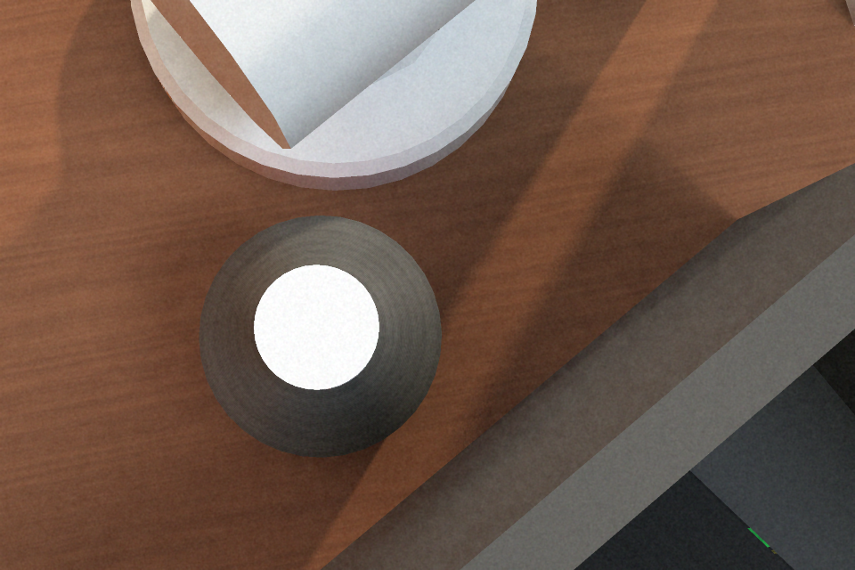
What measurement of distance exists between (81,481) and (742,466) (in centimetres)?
22.2

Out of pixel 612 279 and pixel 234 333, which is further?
pixel 612 279

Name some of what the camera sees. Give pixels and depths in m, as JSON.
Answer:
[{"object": "bottle", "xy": [320, 336], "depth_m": 0.338}]

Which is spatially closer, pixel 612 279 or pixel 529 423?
pixel 529 423

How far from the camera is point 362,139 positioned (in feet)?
1.47

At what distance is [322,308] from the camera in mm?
339

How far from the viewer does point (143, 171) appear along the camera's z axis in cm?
47.8

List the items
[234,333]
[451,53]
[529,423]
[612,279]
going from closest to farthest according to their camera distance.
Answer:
[234,333] < [529,423] < [451,53] < [612,279]

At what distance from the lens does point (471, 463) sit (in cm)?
41.3

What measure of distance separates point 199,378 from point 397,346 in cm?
13.0

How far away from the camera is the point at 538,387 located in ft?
1.56

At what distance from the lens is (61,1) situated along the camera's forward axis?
482 millimetres

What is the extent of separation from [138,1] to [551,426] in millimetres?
202

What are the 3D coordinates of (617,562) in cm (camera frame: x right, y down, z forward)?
(5.8, 8.4, 42.8)

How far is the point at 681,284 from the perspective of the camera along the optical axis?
42.7cm

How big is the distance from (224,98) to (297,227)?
0.09 m

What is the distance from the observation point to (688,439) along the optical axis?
259 mm

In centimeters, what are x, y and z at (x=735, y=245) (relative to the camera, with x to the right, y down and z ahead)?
(9.0, -1.2, 41.3)
